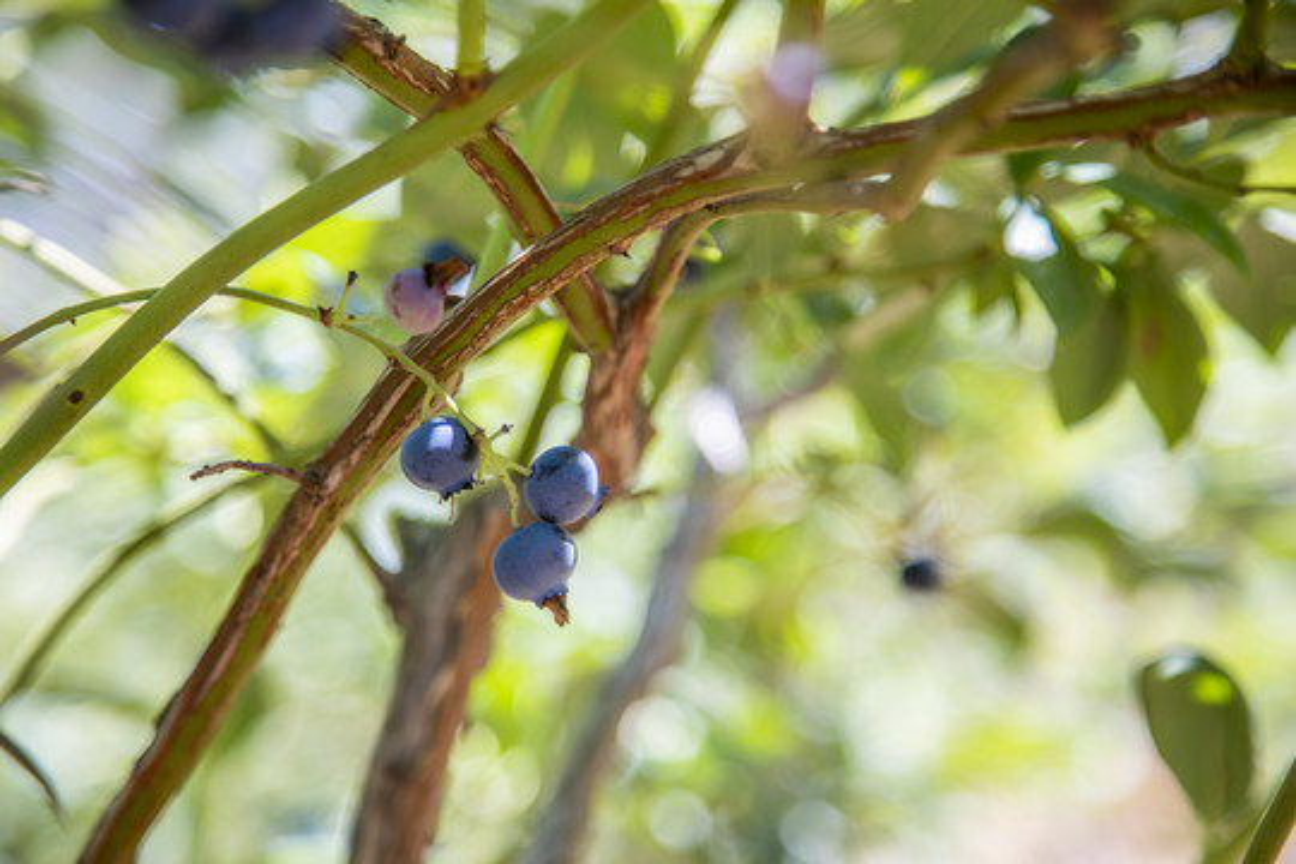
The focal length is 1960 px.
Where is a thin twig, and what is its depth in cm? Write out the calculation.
Position in the image: (253, 469)
Endpoints: (195, 471), (310, 476)
Size in pixels = √((310 - 195)² + (476 - 471)²) = 115 px
True size ≈ 1.7 cm
Depth = focal length · true size / size in pixels = 1960 · 1.7 / 115 = 29.0 cm
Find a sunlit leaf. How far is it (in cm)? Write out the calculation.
Position in the image: (1162, 344)
Endpoints: (1138, 248), (1184, 433)
Size in pixels = √((1184 - 1138)² + (433 - 248)²) = 191 px
True size ≈ 3.8 cm
Depth = focal length · true size / size in pixels = 1960 · 3.8 / 191 = 39.0 cm
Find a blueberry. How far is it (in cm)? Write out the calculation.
Position in the image: (536, 567)
Endpoints: (522, 526), (560, 622)
Size in pixels = √((560 - 522)² + (622 - 526)²) = 103 px
True size ≈ 1.6 cm
Depth = focal length · true size / size in pixels = 1960 · 1.6 / 103 = 30.4 cm
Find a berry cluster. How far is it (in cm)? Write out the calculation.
Position in the image: (546, 538)
Endpoints: (526, 598), (574, 447)
Size in pixels = √((574 - 526)² + (598 - 447)²) = 158 px
True size ≈ 2.4 cm
Depth = focal length · true size / size in pixels = 1960 · 2.4 / 158 = 29.8 cm
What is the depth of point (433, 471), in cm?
29.0
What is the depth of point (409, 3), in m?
0.438
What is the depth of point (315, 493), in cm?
28.2
